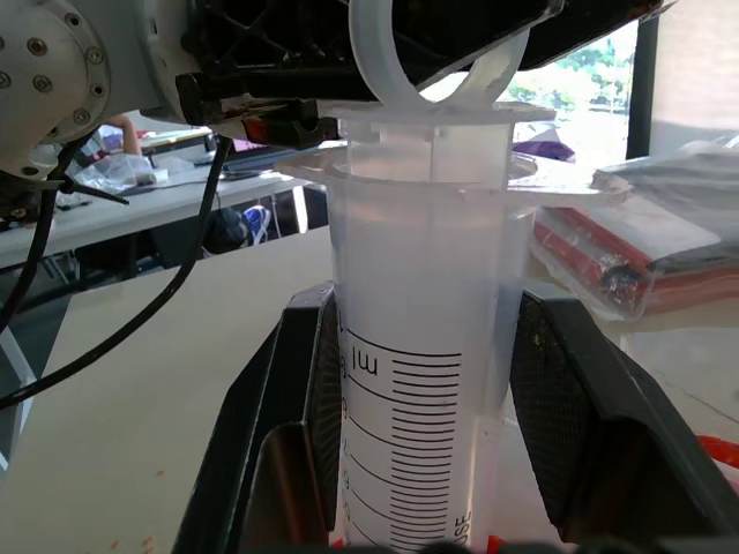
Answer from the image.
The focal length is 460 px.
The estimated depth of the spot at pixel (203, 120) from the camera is 11.2 cm.
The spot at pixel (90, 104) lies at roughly 16.4 cm from the camera.
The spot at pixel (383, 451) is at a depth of 8.8 cm.
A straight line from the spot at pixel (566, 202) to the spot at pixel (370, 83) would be 3.5 cm long.
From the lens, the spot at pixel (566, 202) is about 6.9 cm away.
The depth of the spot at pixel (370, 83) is 7.0 cm.
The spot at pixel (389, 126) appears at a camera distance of 7.0 cm.
